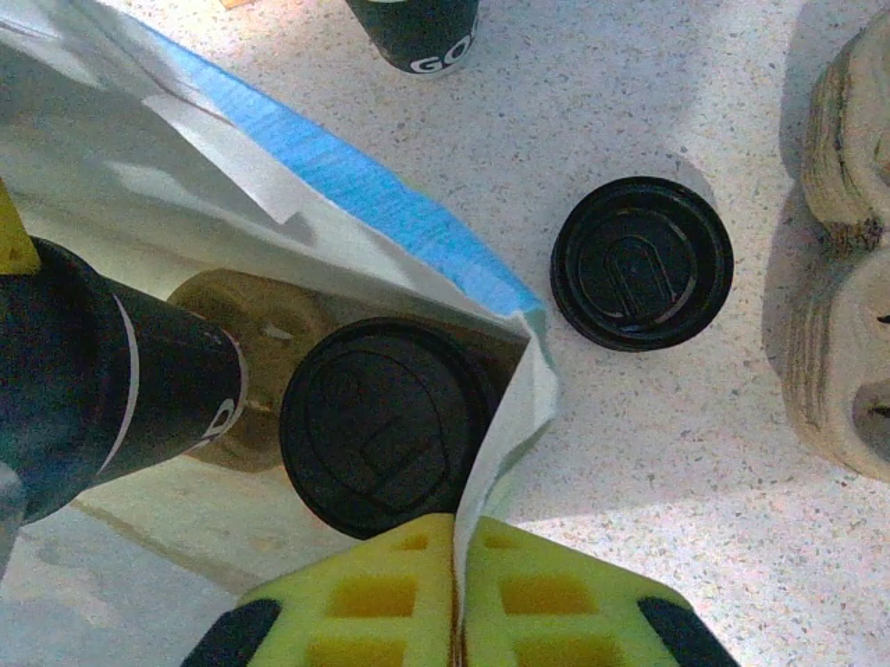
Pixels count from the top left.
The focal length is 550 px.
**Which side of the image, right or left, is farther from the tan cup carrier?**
Right.

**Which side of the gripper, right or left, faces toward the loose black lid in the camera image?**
Right.

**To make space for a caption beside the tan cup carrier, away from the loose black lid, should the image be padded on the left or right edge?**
Left.

